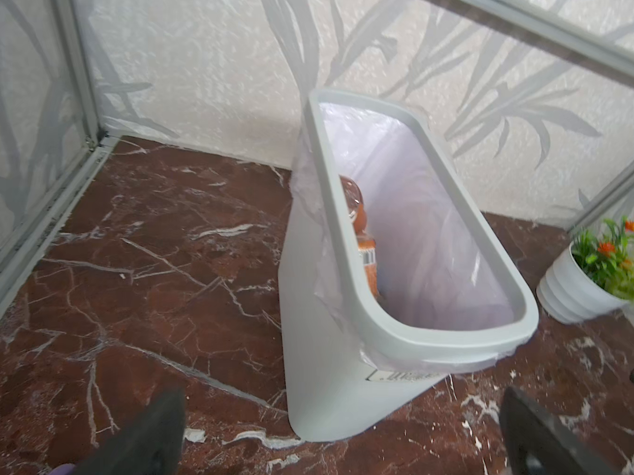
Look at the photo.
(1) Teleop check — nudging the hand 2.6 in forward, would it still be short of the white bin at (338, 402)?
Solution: yes
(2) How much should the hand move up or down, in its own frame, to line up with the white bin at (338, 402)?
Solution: down 6.1 in
